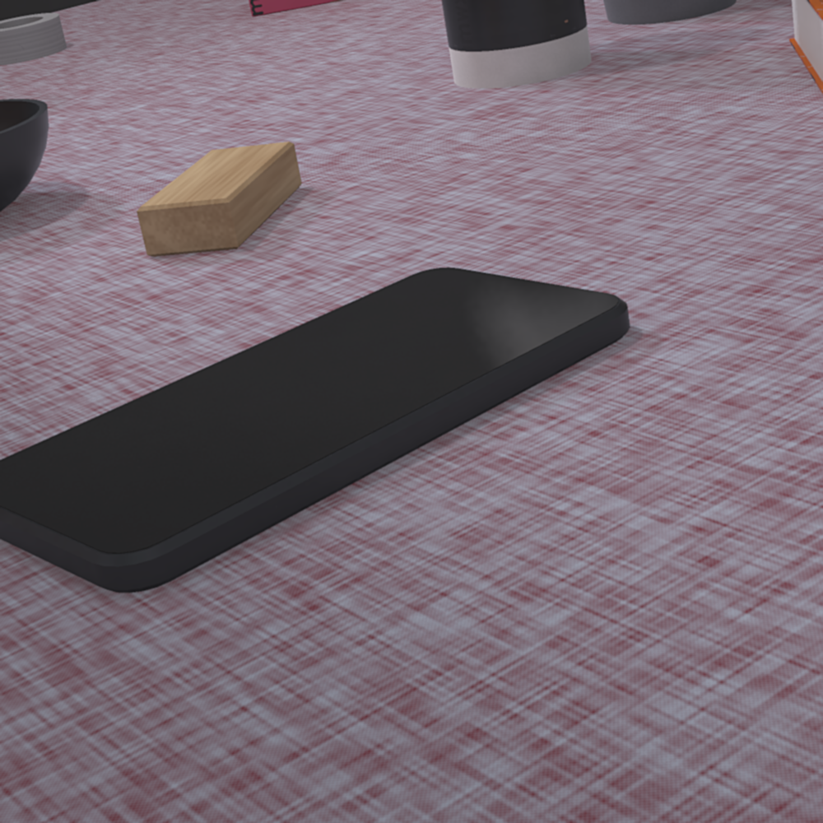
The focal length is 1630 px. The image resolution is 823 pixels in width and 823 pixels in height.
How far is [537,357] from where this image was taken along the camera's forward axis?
358 mm

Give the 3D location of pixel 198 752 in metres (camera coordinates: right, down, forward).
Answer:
(-0.032, 0.052, 0.249)

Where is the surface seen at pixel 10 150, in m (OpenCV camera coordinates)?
(-0.139, -0.091, 0.567)

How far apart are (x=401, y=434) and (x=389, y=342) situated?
0.049 meters

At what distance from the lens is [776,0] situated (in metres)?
0.729

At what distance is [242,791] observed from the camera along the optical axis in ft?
0.780

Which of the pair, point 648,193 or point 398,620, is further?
point 648,193

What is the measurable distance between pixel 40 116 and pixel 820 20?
275 millimetres

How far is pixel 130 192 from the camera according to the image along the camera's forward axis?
1.949 feet

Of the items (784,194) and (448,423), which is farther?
(784,194)

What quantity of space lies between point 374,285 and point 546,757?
0.757 feet

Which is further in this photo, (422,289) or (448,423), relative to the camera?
(422,289)

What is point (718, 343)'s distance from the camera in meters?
0.366

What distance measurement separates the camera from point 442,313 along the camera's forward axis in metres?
0.391

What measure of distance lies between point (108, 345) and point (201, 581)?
151 millimetres

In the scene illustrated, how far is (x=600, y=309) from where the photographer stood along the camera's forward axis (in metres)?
0.376

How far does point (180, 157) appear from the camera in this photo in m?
0.635
